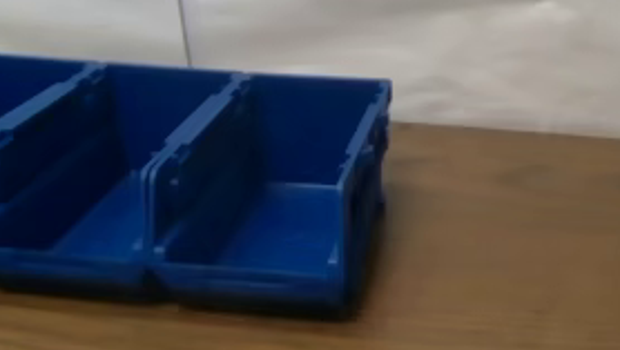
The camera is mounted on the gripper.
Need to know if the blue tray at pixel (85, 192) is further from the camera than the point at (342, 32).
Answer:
No
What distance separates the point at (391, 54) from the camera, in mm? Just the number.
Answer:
583
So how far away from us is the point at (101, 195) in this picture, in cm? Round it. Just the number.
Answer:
51
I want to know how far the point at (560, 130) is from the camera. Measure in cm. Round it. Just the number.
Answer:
57
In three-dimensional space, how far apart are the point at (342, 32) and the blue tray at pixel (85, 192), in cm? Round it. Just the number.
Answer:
22
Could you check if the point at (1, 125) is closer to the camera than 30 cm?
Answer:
No
